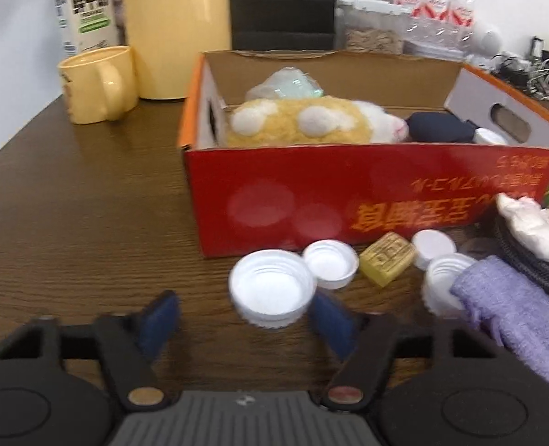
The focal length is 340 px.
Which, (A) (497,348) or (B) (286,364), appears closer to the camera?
(A) (497,348)

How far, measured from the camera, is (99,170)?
272 millimetres

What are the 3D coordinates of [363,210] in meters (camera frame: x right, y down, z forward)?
(0.049, -0.007, 0.183)

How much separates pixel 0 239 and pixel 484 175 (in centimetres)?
34.1

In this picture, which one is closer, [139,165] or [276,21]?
[139,165]

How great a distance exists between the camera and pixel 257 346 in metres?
0.15

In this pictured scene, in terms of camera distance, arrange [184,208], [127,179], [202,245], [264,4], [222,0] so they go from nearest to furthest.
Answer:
1. [202,245]
2. [184,208]
3. [127,179]
4. [222,0]
5. [264,4]

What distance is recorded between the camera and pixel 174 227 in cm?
21.5

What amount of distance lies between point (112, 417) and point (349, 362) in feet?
0.18

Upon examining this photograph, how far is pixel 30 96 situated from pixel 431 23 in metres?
0.86

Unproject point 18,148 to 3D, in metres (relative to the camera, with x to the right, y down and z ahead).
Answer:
(-0.303, -0.087, 0.316)

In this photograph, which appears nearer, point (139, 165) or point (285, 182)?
point (285, 182)

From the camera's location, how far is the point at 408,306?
169mm

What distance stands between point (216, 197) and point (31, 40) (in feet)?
2.29

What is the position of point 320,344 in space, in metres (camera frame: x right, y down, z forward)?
(0.022, 0.057, 0.153)

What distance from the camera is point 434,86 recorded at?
0.37 meters

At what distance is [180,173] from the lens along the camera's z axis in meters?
0.27

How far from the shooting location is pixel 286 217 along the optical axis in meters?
0.18

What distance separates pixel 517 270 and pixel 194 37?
0.39 meters

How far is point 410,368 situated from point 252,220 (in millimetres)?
108

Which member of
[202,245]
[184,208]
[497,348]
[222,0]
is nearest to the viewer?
[497,348]

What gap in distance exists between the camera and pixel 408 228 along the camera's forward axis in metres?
0.20

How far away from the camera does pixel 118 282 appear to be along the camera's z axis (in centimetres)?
17.8
